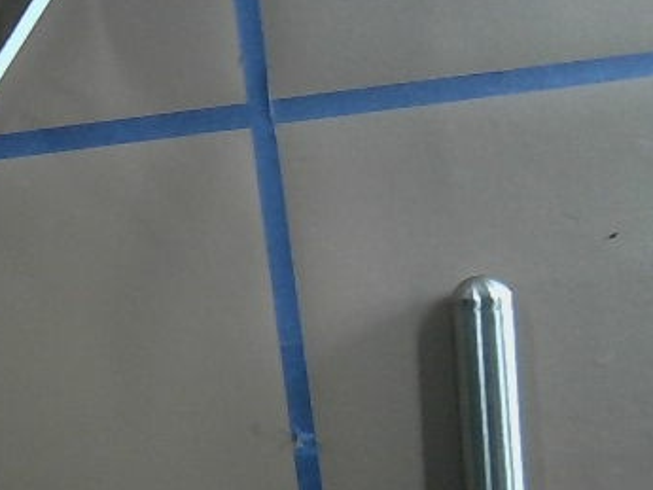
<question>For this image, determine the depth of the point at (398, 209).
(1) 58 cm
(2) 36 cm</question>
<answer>2</answer>
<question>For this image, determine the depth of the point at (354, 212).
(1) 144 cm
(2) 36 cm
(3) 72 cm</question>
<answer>2</answer>
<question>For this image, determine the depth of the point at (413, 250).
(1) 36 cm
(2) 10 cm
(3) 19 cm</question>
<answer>1</answer>
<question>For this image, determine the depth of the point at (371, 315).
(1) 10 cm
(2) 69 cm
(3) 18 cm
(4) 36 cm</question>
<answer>4</answer>
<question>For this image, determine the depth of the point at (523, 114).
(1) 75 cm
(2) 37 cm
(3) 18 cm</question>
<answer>2</answer>
